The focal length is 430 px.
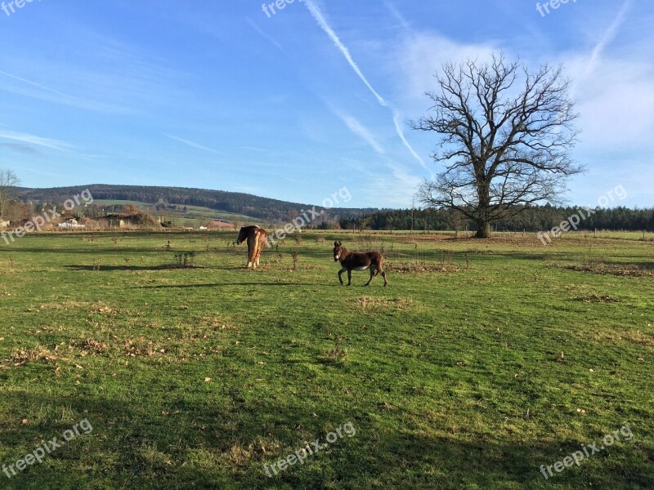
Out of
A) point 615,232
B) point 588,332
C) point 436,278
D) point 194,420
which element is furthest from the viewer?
point 615,232

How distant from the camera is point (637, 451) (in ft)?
14.6

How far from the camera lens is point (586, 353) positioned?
7730mm

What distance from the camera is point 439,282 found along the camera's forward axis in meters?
16.8

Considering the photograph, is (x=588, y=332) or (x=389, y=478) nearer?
(x=389, y=478)

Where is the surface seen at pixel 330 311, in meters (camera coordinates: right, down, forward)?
(0.09, 1.70, 10.97)

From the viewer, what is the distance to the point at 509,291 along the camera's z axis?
14.6 metres

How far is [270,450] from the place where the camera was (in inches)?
168

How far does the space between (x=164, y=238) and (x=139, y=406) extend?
4437cm

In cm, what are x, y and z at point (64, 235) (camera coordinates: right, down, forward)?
(-3218, -115, 5278)

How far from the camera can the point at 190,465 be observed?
399 centimetres

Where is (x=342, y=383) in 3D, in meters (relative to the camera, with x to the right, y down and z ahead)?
(0.23, 1.96, 6.09)

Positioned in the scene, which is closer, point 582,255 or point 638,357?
point 638,357

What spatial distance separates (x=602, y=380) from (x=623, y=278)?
14609mm

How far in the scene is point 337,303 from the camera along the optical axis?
12.1 m

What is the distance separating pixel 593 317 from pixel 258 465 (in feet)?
32.1

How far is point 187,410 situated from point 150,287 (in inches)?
427

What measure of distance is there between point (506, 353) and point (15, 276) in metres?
18.5

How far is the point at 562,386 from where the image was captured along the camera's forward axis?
20.1 ft

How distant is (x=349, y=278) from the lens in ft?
51.2

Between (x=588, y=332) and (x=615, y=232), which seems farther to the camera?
(x=615, y=232)

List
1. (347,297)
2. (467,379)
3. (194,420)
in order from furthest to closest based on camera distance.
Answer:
(347,297) → (467,379) → (194,420)

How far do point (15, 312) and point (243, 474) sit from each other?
9.58 meters
